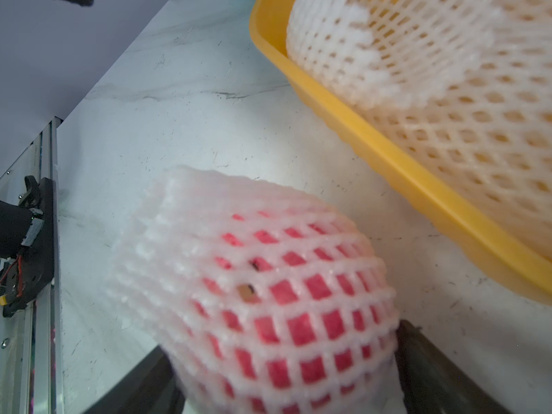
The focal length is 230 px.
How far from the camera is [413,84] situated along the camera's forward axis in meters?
0.092

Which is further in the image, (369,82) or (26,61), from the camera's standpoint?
(26,61)

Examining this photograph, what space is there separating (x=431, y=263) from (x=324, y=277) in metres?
0.081

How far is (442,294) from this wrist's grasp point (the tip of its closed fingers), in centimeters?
7.5

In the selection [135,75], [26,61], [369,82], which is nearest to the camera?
[369,82]

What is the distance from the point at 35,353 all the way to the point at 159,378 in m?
0.289

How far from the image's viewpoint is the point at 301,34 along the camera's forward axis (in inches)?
4.23

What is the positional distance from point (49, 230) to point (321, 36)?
1.308 feet

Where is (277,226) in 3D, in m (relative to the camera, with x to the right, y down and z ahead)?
(0.001, 0.005, 0.071)

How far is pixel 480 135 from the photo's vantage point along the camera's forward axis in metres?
0.078

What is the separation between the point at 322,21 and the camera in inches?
3.63

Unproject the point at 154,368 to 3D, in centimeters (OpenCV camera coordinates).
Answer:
(-3.6, 4.5, 7.3)

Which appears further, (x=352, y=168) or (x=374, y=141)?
(x=352, y=168)

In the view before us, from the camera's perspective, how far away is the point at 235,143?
21.6 centimetres

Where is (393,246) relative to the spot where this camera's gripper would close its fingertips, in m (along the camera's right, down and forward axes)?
(0.058, -0.029, 0.029)

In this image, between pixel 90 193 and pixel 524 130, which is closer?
pixel 524 130

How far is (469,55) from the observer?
0.083m

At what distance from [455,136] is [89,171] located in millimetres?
421

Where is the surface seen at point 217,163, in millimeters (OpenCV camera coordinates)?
(-53, -38, 217)

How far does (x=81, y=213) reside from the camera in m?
0.310

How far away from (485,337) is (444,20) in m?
0.129

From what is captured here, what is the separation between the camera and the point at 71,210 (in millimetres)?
325

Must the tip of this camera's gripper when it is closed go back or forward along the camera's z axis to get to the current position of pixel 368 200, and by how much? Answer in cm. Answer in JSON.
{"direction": "forward", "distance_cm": 4.4}

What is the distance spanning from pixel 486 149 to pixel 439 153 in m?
0.015

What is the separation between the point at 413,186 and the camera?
0.071m

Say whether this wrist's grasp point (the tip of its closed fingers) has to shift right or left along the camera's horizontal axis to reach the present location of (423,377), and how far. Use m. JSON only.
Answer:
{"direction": "right", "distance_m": 0.041}

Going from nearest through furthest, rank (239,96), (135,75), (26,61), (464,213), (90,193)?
(464,213)
(239,96)
(90,193)
(135,75)
(26,61)
